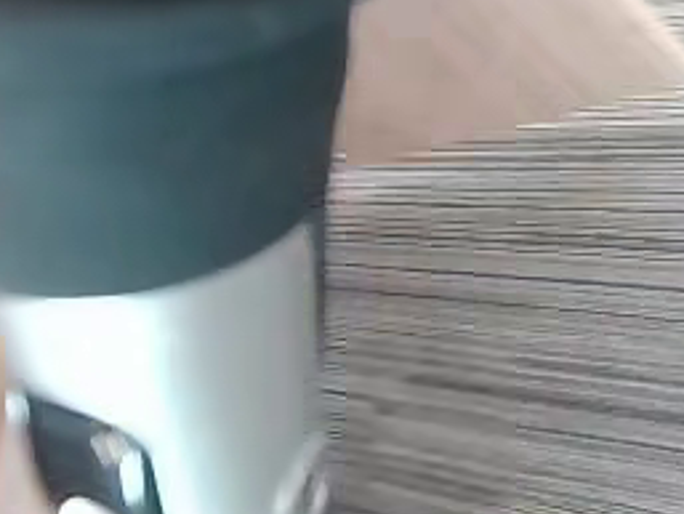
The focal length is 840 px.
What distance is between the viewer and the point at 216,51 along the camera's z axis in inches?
2.54

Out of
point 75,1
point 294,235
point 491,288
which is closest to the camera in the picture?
point 75,1

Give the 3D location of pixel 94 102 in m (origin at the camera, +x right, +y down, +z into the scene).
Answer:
(-0.019, -0.012, 0.067)

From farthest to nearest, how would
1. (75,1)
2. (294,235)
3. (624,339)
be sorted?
1. (624,339)
2. (294,235)
3. (75,1)

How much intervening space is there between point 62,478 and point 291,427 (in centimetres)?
2.7

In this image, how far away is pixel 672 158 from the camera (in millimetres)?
648

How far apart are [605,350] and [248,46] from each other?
62.8cm

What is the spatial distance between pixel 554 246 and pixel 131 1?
0.670 metres

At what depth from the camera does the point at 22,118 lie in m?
0.069

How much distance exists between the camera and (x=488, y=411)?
0.703 metres

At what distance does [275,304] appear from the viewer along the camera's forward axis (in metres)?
0.100

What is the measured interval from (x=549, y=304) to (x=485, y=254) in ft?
0.271

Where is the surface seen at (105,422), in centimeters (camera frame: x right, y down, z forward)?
(-2.4, 1.7, 9.6)

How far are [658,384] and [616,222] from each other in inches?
5.30

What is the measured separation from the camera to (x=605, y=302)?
65.8 centimetres

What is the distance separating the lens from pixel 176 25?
0.062 m

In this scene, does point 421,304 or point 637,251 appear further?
point 421,304

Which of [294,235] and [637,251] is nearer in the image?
[294,235]

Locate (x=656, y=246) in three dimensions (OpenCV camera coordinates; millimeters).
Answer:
(249, -7, 642)

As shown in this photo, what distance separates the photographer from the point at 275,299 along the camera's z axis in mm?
99

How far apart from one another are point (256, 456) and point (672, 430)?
566 mm

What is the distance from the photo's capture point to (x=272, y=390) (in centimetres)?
10.5
